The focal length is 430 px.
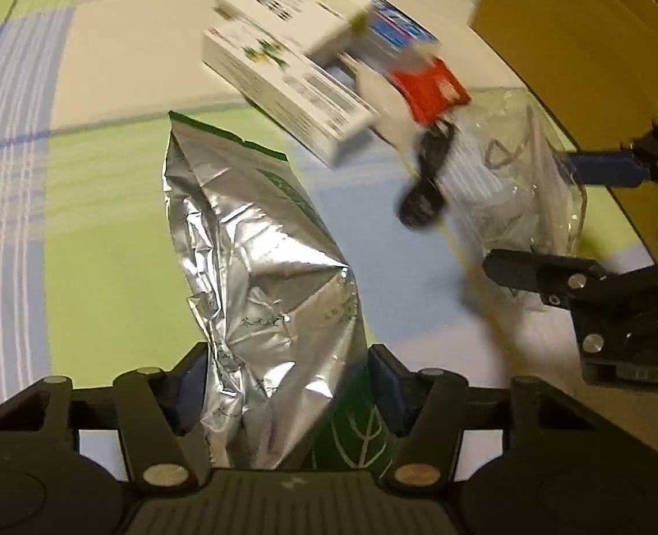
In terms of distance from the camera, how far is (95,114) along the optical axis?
8.86 inches

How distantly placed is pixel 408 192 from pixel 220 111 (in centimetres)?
12.4

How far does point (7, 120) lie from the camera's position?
20.8 cm

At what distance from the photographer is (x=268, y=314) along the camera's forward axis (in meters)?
0.131

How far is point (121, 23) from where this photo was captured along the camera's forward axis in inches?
10.75

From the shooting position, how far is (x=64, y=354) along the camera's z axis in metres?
0.160

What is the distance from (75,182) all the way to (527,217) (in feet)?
0.732

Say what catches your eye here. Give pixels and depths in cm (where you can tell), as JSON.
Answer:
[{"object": "brown cardboard box", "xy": [589, 49], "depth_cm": 26.8}, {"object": "crinkled silver foil pouch", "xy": [255, 262], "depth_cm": 13.5}, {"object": "dark cable", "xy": [428, 176]}, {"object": "red packet", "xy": [430, 87], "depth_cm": 28.2}, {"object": "blue packet", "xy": [396, 26], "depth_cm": 28.5}]

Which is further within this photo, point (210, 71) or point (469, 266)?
point (210, 71)

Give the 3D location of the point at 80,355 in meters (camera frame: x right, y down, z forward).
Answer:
(-0.107, 0.039, 0.162)

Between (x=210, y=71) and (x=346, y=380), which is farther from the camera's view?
(x=210, y=71)

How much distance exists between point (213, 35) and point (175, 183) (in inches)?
6.20

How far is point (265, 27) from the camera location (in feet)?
0.863

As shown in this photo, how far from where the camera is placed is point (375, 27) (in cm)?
27.8

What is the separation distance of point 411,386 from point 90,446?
12.7 centimetres

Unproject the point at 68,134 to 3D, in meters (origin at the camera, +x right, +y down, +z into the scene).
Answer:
(-0.154, -0.079, 0.214)

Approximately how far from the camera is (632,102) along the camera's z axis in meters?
0.251

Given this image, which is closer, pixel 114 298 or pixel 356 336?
pixel 356 336
